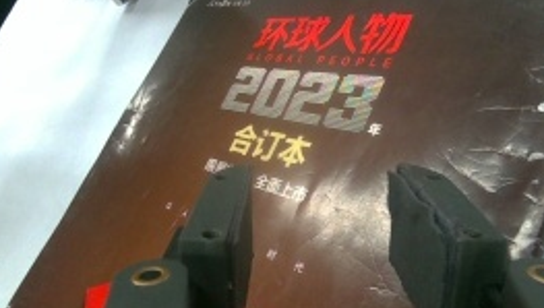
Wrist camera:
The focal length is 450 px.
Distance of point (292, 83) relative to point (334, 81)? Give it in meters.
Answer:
0.020 m
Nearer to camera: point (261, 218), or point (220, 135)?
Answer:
Point (261, 218)
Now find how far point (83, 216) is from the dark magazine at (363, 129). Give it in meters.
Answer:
0.155 m
